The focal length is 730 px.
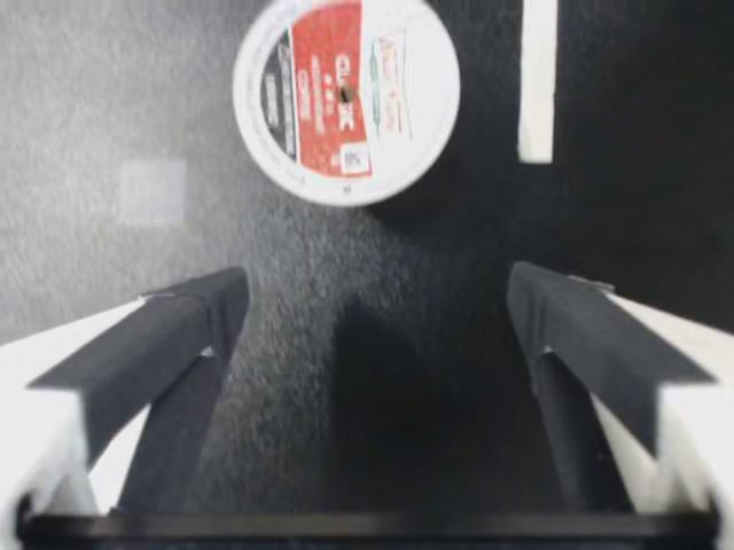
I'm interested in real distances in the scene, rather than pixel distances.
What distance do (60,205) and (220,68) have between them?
5.9 centimetres

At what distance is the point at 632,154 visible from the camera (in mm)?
193

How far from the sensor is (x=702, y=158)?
0.628 feet

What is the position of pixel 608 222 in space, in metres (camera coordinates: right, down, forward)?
(0.065, -0.017, 0.193)

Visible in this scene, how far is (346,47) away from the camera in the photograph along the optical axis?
165 mm

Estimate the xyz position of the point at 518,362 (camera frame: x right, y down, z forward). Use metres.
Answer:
(0.041, 0.020, 0.194)

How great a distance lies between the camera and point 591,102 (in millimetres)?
194

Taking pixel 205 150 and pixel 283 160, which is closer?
pixel 283 160

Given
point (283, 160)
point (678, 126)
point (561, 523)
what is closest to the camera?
point (561, 523)

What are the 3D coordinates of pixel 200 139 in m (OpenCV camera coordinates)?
(-0.045, -0.041, 0.202)

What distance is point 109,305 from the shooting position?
0.203 m

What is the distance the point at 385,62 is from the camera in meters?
0.165

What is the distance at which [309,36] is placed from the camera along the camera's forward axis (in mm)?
164

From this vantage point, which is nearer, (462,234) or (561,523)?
(561,523)

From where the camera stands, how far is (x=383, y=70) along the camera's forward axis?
16.5 centimetres

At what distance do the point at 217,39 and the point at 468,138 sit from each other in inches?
2.93

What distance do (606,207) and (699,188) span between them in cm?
2.4

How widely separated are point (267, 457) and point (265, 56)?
105 mm

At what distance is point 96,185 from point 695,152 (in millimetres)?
162

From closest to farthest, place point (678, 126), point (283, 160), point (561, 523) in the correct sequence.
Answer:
1. point (561, 523)
2. point (283, 160)
3. point (678, 126)

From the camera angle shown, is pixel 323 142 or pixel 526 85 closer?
pixel 323 142

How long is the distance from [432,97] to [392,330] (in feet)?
0.211

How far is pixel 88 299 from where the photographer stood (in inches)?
7.99
